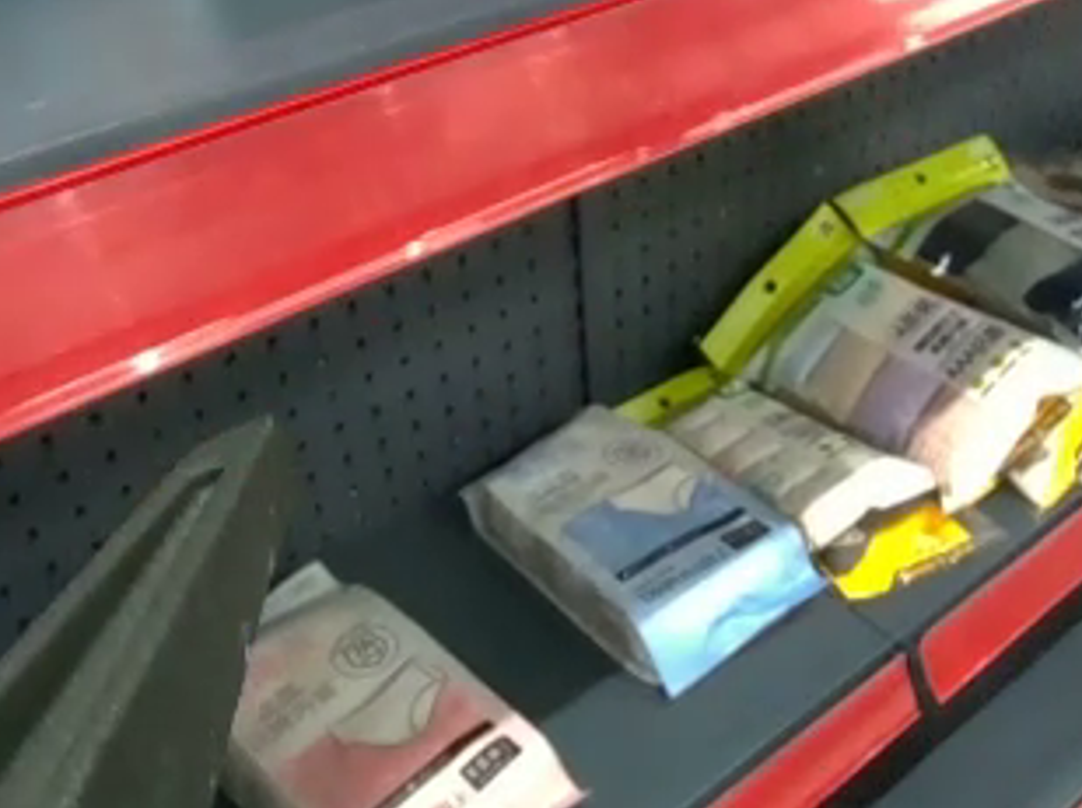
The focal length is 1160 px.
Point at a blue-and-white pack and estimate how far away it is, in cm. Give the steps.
Position in the image: (656, 550)
Opposite edges: (574, 616), (709, 469)
Apparent span = sqrt((709 - 574)^2 + (616 - 469)^2) = 200 px
Physical span: about 12.7 cm
Distance from the camera = focal length * physical span / apparent span = 1160 * 12.7 / 200 = 73.7 cm
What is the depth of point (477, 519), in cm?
76.1
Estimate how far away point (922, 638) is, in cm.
67.9
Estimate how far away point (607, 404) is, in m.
0.861
